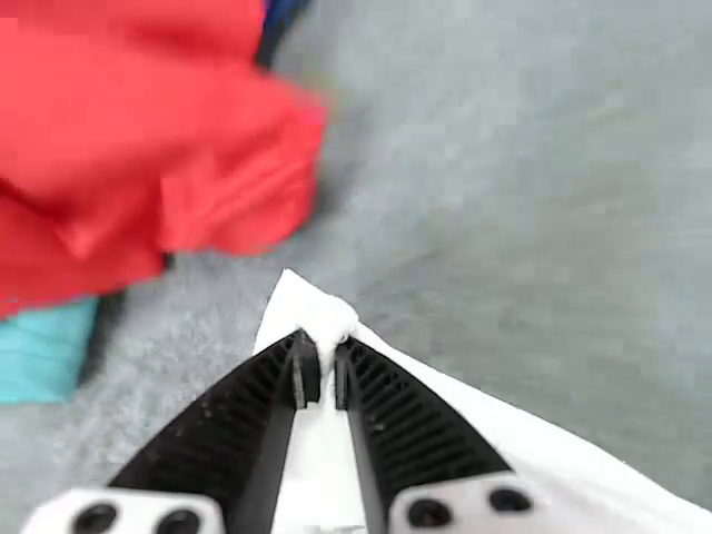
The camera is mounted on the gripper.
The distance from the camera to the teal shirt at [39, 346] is 18 centimetres.
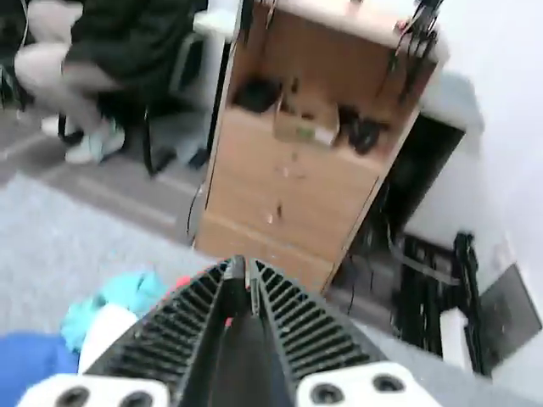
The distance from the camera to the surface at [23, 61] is 131 centimetres.
